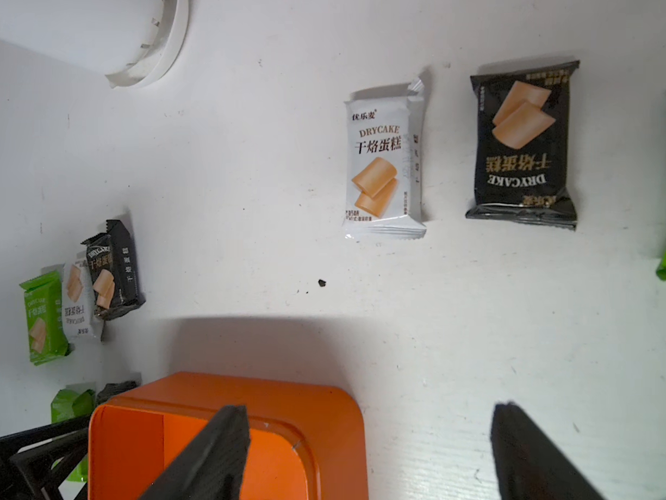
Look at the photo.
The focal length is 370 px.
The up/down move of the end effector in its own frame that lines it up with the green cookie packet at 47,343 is 7.0 inches down.
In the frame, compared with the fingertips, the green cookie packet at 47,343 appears higher.
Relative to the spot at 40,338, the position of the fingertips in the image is lower.
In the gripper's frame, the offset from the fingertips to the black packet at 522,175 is 3.1 inches right, 0.8 inches up and 4.5 inches forward.
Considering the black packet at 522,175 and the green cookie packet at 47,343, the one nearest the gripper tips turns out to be the black packet.
